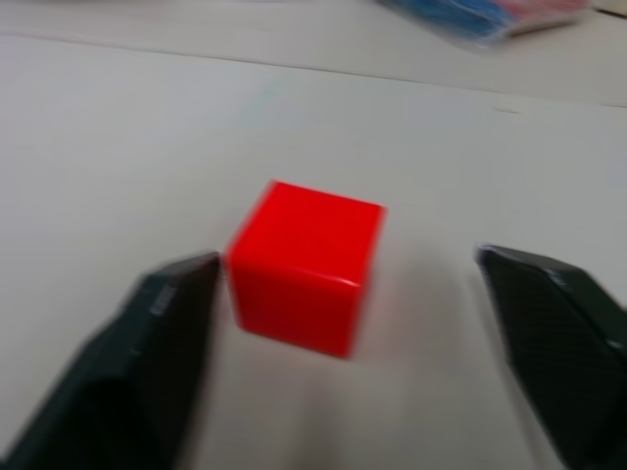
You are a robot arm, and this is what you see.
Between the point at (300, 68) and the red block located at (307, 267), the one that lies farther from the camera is the point at (300, 68).
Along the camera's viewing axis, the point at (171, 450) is 6.8 cm out.
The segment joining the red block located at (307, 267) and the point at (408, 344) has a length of 3.7 cm.
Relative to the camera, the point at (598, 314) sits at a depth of 6.2 cm.
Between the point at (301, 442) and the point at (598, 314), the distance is 6.2 cm.
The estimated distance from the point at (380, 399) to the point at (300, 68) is 18.4 cm.
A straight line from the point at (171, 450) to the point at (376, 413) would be 4.4 cm long.
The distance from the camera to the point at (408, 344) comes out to 10.0 cm.
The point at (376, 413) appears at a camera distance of 8.8 cm.
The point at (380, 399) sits 9.0 cm from the camera.
